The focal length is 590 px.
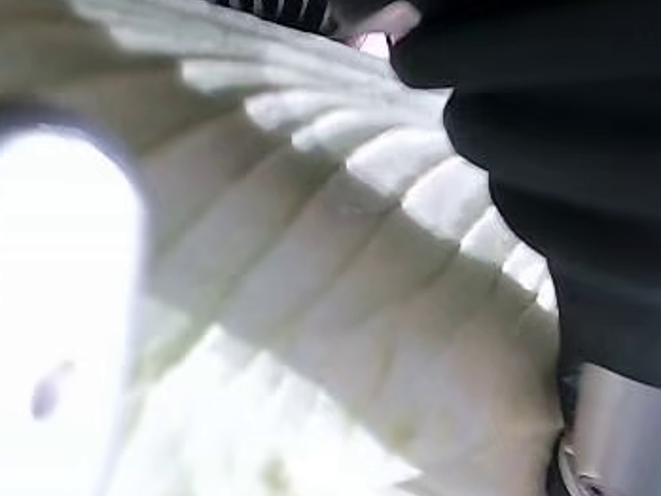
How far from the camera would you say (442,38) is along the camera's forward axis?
0.067 meters

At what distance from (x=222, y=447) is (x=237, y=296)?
0.066 ft

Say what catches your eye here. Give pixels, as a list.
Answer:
- white ribbed stalk (358, 324)

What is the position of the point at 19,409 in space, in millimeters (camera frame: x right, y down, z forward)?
(-31, 16, 55)

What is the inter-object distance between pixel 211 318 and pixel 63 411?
2.3cm

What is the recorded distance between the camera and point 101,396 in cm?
6.0

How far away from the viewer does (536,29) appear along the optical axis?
0.059 meters

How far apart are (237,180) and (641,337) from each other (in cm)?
5.8

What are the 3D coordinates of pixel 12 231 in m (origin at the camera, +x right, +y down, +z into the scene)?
(-0.032, -0.002, 0.058)

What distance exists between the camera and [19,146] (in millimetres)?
62

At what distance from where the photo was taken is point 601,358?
89 mm

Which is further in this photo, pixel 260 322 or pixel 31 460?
pixel 260 322

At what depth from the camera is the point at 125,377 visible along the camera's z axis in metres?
0.065

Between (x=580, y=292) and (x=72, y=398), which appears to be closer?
(x=72, y=398)

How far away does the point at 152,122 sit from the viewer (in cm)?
8.2

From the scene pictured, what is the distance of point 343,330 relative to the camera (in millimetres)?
85

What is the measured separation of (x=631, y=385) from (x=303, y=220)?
0.052m

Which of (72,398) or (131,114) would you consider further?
(131,114)
